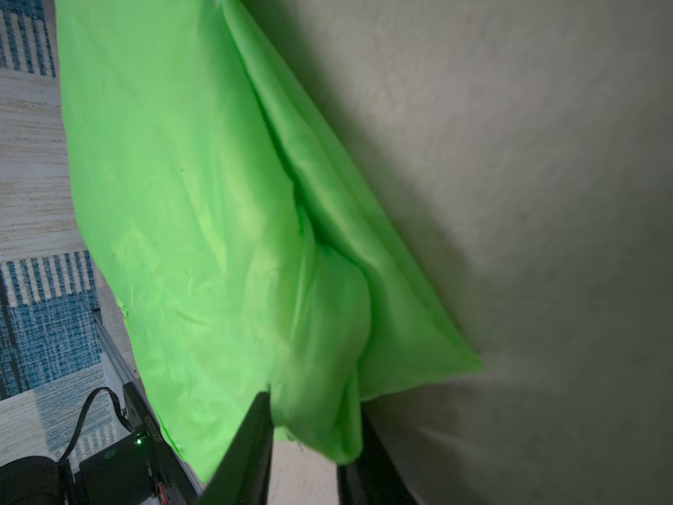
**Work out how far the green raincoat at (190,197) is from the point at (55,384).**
631 mm

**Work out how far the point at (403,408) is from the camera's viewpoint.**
86 mm

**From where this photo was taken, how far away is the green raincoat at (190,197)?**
91 mm

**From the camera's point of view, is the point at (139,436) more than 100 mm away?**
yes

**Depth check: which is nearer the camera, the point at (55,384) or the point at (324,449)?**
the point at (324,449)

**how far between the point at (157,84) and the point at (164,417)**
200 mm

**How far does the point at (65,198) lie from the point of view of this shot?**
420 mm

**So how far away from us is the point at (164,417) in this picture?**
188 mm

